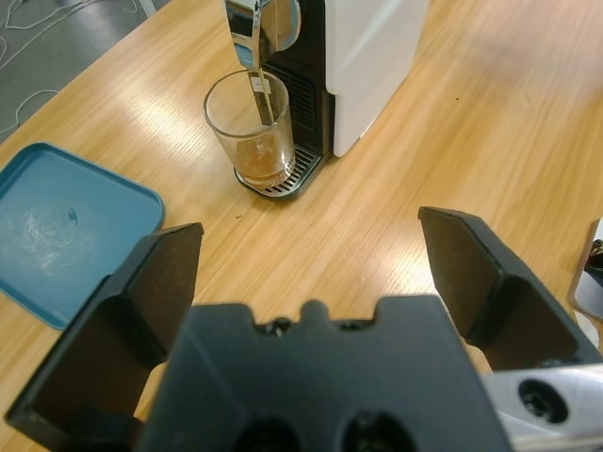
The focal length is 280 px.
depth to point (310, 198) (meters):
0.323
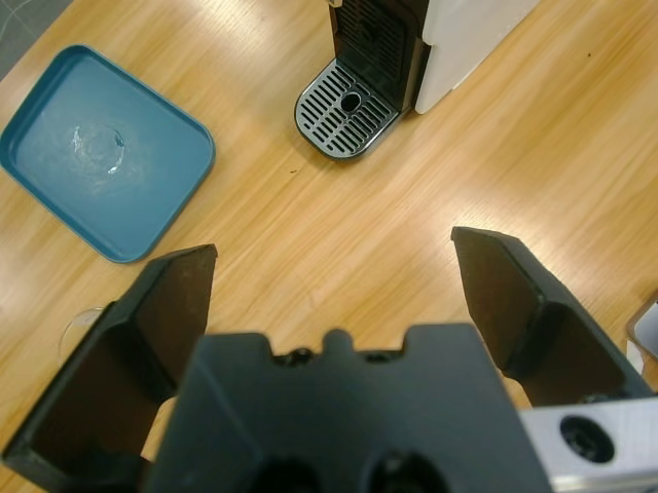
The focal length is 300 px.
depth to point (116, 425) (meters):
0.069
